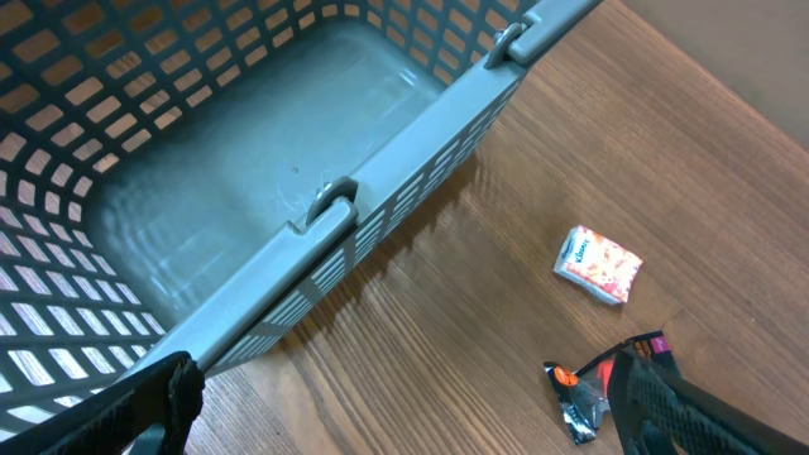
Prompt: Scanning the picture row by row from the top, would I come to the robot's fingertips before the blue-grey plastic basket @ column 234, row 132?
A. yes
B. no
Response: B. no

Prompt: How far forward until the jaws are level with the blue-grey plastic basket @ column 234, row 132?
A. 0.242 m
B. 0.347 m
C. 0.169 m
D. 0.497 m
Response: B. 0.347 m

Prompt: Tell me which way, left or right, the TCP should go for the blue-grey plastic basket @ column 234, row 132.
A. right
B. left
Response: B. left

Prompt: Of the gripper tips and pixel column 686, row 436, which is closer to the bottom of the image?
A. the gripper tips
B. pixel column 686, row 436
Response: B. pixel column 686, row 436

